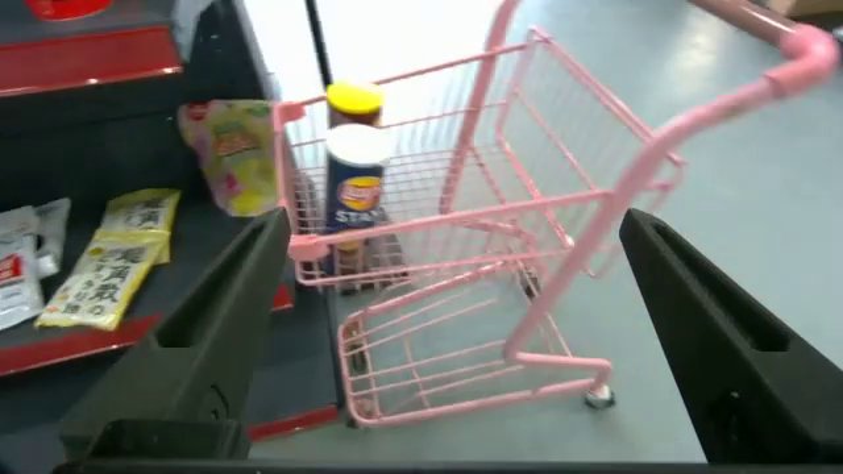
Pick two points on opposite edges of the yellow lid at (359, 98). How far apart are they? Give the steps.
True size ≈ 6.6 cm
Endpoints: (327, 98), (382, 98)
Size in pixels = 382 − 327 = 55 px
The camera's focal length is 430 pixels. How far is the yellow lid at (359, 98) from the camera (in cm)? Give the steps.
Distance from the camera = focal length × true size ÷ size in pixels = 430 × 6.6 ÷ 55 = 51.6 cm
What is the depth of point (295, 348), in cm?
105.6
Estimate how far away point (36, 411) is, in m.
0.98
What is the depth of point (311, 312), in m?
1.12
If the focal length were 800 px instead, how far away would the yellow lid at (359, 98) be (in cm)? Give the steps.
Distance from the camera = focal length × true size ÷ size in pixels = 800 × 6.6 ÷ 55 = 96.0 cm
